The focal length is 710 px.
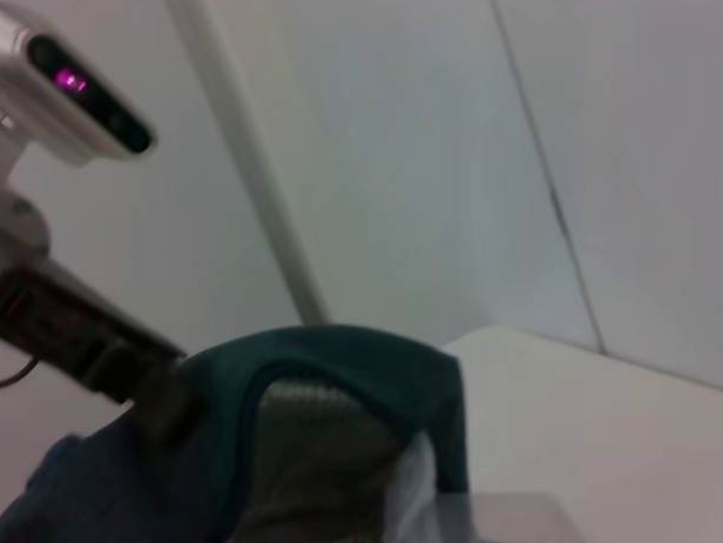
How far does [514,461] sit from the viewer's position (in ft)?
1.713

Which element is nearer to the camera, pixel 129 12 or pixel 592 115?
pixel 592 115

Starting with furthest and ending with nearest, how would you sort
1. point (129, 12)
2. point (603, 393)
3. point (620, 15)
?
1. point (129, 12)
2. point (603, 393)
3. point (620, 15)

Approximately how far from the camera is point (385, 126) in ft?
2.288

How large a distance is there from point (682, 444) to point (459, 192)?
0.282 metres

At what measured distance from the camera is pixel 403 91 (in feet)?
2.100

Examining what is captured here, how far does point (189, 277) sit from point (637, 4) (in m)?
1.023

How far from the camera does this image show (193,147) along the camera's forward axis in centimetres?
121.5

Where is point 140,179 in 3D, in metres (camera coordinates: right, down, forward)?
(-0.378, -0.158, 1.224)

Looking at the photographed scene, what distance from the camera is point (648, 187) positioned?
45.6 cm

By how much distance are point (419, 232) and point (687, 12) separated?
15.88 inches

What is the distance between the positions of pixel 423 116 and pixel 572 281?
195 mm

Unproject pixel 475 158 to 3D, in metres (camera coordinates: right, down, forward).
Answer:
(0.097, -0.096, 0.600)

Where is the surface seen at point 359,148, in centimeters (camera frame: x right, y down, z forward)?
(-0.2, -13.3, 76.8)

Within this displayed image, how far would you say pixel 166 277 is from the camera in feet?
4.223

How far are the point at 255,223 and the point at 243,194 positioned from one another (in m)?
0.057

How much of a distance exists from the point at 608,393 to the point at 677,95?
24.2cm

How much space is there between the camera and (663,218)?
45.9 cm

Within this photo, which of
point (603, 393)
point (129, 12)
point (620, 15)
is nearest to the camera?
point (620, 15)

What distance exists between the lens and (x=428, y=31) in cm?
57.0

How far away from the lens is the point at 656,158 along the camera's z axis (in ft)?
1.443

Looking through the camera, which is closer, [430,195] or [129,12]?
[430,195]

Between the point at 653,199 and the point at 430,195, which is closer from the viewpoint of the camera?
the point at 653,199
